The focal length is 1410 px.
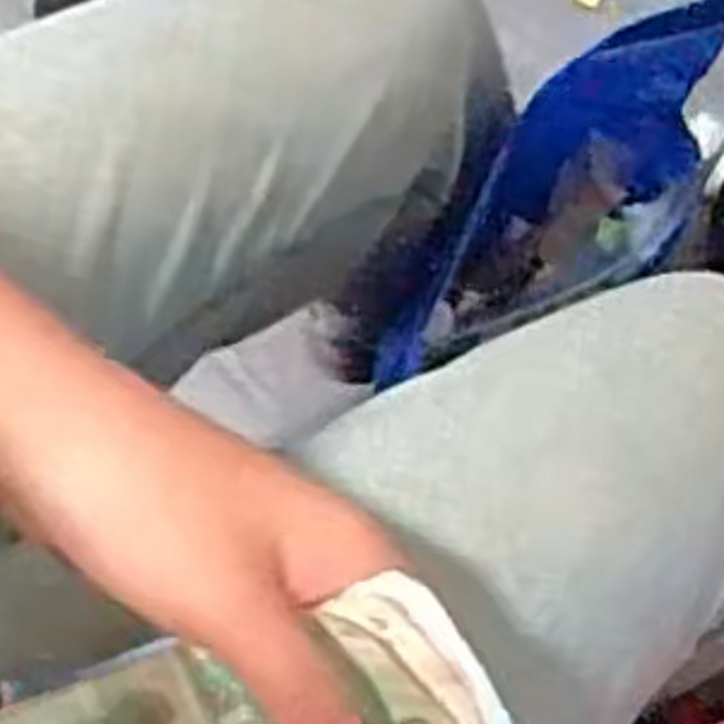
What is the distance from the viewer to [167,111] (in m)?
0.546

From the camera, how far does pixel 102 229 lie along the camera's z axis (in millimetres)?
547

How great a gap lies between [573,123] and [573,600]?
0.541 metres

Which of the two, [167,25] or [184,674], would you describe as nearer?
[184,674]

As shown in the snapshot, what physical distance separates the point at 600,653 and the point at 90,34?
11.94 inches

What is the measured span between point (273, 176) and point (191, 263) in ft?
0.158

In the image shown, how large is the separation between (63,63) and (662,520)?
279 millimetres

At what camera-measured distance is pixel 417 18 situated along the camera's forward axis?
614 mm

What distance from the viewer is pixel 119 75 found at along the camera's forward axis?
0.542 m

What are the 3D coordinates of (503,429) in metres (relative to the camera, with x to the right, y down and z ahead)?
(0.047, 0.022, 0.466)

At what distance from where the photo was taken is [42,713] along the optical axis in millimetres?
346

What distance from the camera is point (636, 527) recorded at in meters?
0.456

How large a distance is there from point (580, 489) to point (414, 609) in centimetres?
11.8

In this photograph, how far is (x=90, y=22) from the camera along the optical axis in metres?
0.562

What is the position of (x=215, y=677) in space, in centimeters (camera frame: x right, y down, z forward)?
(-3.9, 8.4, 38.1)

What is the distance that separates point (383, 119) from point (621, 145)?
1.130ft

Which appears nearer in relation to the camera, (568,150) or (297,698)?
(297,698)

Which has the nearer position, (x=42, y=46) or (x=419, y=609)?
(x=419, y=609)

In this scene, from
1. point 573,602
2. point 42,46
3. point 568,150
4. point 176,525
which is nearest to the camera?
point 176,525

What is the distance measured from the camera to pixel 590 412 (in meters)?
0.471

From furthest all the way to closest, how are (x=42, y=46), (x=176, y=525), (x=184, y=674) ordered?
(x=42, y=46)
(x=184, y=674)
(x=176, y=525)

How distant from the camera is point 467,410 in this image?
476 mm

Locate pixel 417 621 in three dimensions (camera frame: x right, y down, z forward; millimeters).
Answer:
(14, 65, 356)
